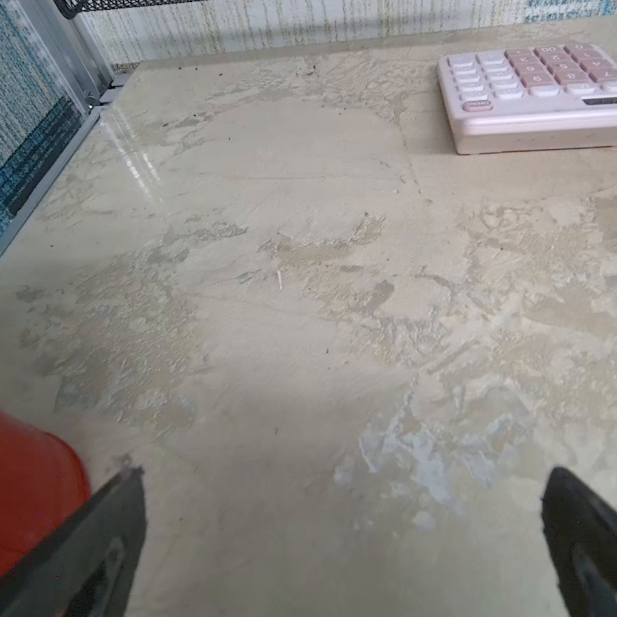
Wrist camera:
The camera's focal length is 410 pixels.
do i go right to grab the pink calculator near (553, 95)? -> yes
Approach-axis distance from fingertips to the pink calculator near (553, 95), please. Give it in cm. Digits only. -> 20.1
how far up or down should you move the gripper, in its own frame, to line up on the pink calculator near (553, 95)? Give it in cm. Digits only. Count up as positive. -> 5.7
